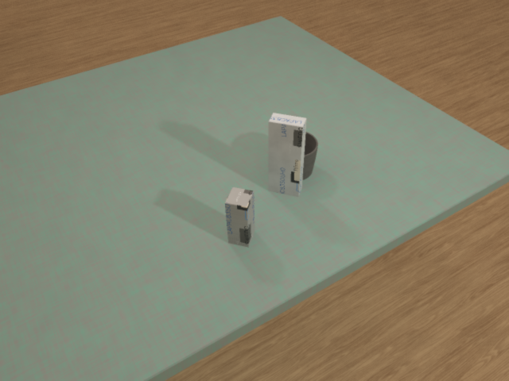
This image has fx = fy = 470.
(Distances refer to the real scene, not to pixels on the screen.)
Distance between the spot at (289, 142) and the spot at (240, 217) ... 16.4 cm
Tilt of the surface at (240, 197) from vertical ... 90 deg
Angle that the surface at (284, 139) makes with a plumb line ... 0 deg
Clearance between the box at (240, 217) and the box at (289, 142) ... 10.9 cm
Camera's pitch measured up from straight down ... 47 deg
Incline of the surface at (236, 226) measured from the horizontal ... 90 deg
